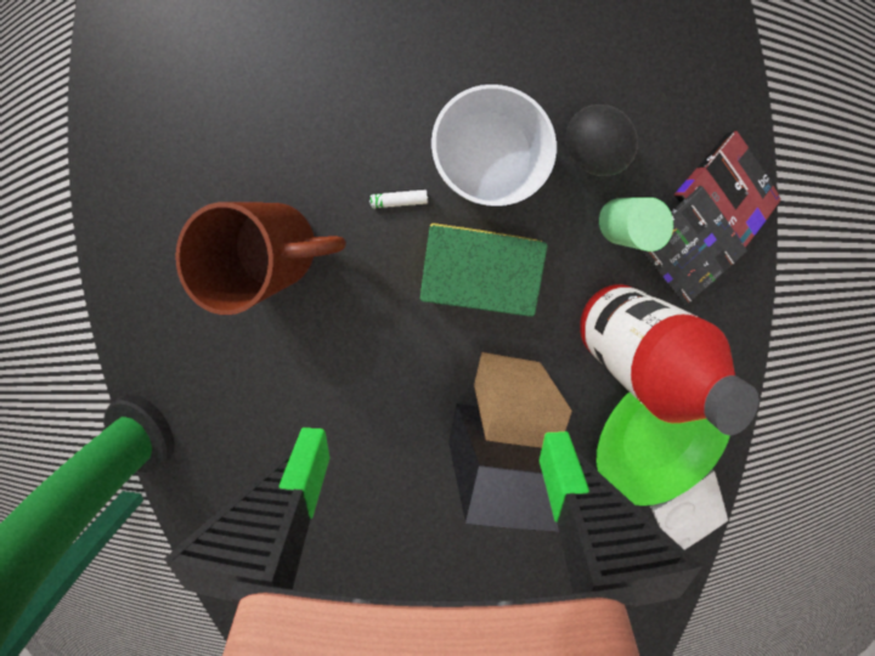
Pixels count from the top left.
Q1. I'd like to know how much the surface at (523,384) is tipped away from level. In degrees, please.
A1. ~90°

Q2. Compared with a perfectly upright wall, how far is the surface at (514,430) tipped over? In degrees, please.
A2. ~90°

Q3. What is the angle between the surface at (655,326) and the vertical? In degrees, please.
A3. ~0°

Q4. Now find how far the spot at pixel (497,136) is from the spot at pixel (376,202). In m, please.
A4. ~0.108 m

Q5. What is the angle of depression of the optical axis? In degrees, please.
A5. ~75°

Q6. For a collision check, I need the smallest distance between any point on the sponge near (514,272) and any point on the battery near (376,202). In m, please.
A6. ~0.017 m

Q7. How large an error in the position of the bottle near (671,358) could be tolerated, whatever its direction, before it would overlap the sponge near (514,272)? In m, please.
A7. ~0.051 m

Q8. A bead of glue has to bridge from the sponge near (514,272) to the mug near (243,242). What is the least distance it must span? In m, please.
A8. ~0.058 m

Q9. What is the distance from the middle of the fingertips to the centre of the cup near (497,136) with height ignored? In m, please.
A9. ~0.137 m

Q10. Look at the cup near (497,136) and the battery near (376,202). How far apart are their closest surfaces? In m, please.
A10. ~0.019 m

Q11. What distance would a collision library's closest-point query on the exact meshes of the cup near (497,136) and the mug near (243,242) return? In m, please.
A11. ~0.080 m

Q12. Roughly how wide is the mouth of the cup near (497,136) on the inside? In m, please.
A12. ~0.079 m

